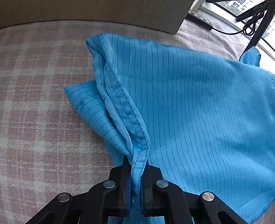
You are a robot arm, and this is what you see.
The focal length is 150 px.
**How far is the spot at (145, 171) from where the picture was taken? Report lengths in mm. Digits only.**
89

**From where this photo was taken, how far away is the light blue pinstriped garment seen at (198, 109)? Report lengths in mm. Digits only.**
153

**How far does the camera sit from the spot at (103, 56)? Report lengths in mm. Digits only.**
120

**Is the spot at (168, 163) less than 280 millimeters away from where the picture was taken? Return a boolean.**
True

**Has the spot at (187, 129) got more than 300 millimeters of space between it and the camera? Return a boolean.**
False

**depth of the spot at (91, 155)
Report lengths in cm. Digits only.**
13

